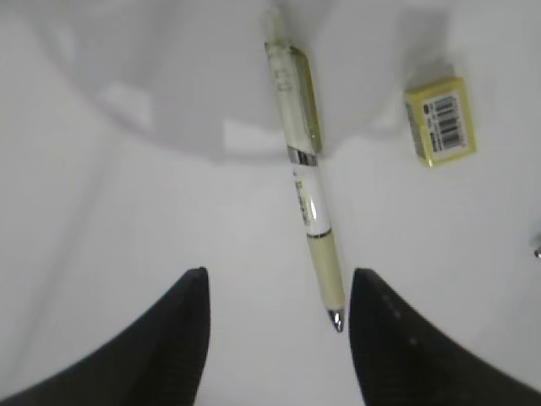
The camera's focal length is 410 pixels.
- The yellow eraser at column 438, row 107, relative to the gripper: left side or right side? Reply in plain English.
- In this image, the yellow eraser at column 438, row 107 sits on the gripper's right.
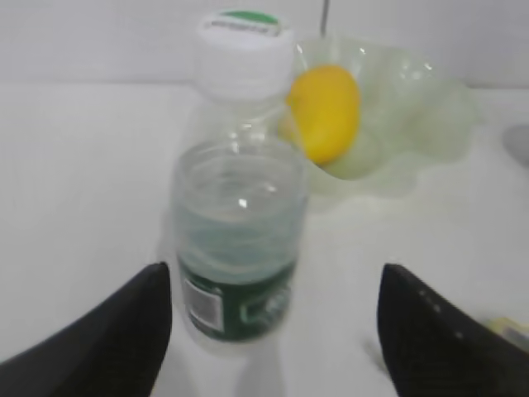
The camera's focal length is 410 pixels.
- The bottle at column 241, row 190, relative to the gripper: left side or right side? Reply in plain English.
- In this image, the bottle at column 241, row 190 sits on the gripper's left.
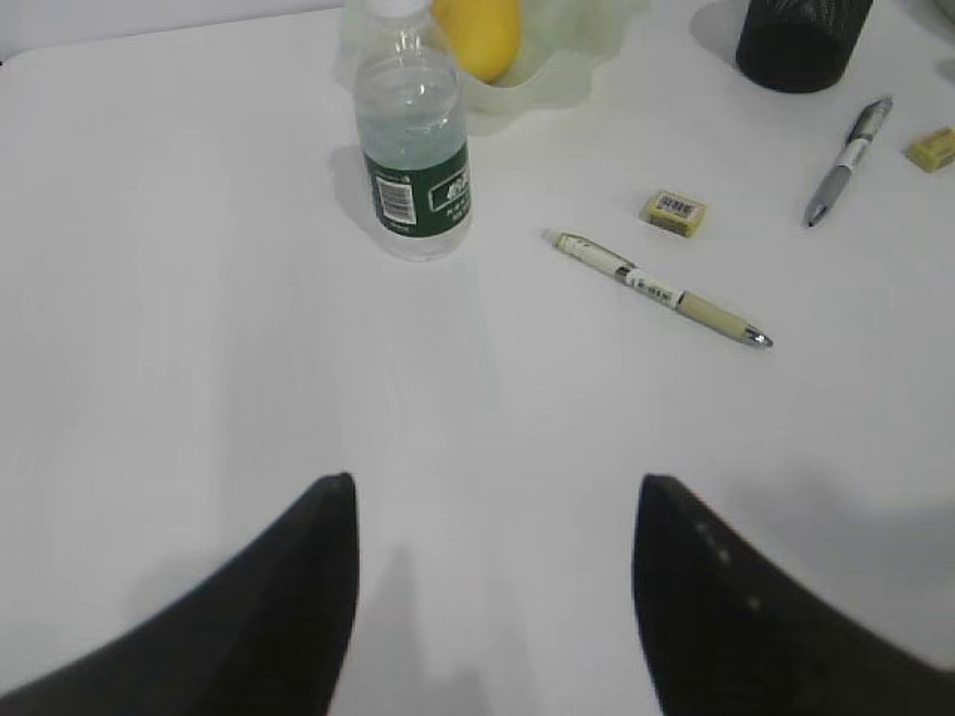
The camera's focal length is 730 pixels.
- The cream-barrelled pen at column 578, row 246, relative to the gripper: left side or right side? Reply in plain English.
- In this image, the cream-barrelled pen at column 578, row 246 sits on the gripper's right.
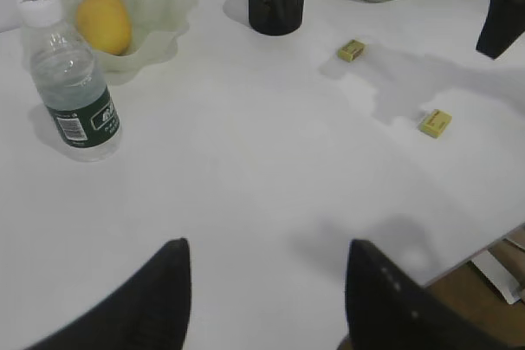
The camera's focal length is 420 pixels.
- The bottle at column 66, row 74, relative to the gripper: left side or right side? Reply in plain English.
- In this image, the bottle at column 66, row 74 sits on the gripper's left.
